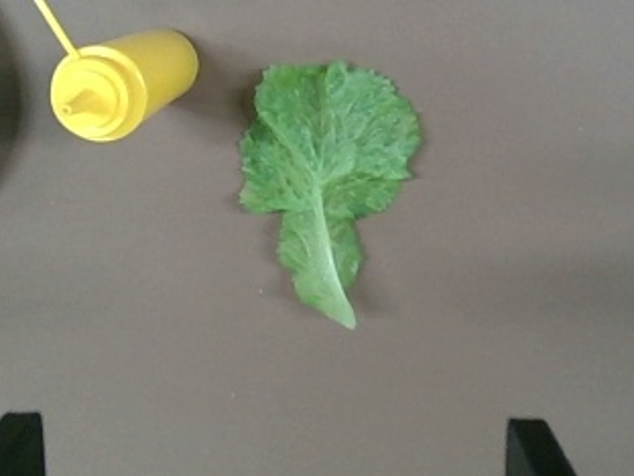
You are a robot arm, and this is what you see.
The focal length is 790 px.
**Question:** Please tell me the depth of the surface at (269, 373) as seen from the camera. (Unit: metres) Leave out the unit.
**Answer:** 0.578

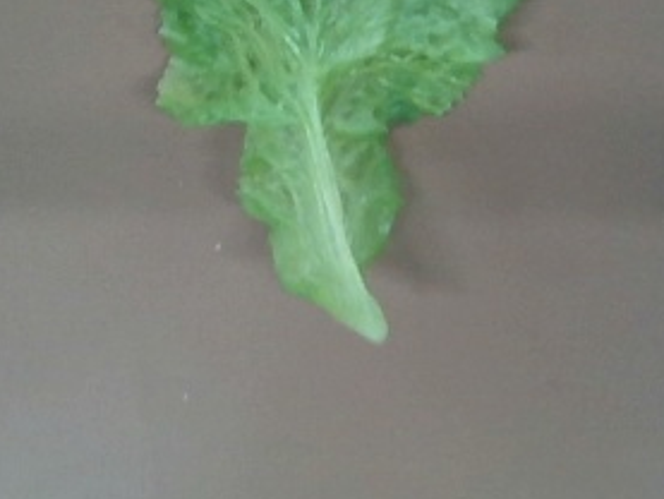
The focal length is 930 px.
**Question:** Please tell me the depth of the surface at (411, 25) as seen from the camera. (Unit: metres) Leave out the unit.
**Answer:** 0.280

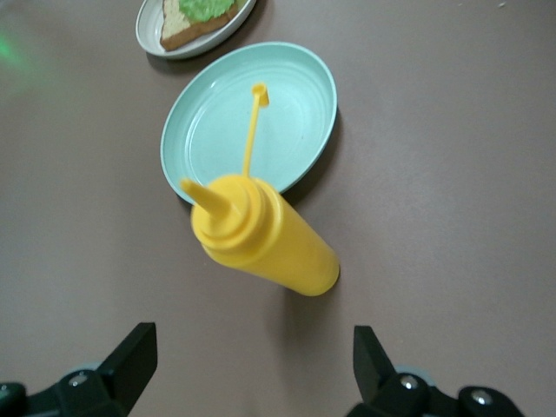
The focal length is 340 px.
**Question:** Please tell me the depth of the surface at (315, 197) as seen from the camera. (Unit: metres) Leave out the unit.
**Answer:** 0.311

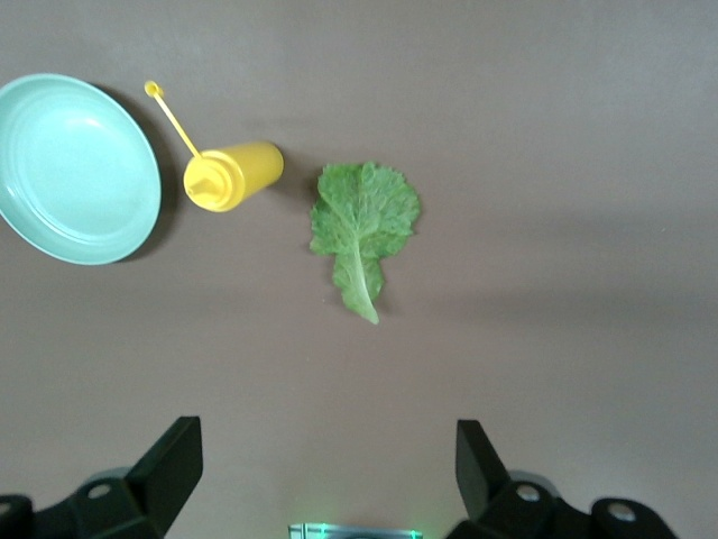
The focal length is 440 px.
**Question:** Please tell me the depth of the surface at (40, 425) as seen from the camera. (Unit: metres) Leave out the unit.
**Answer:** 0.608

